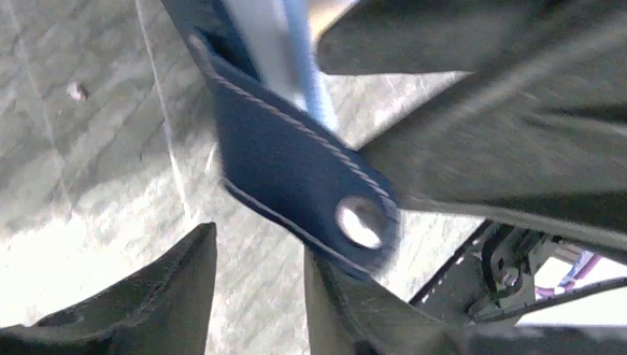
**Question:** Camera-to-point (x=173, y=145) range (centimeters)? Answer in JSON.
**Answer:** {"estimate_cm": 17.8}

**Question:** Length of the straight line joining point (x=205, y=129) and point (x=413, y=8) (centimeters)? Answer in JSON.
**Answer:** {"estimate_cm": 9.0}

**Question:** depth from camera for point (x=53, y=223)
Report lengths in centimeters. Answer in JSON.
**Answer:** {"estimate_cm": 15.7}

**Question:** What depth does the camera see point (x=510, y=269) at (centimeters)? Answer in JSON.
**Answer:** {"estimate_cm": 36.0}

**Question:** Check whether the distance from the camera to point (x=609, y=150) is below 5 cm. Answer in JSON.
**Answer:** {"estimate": false}

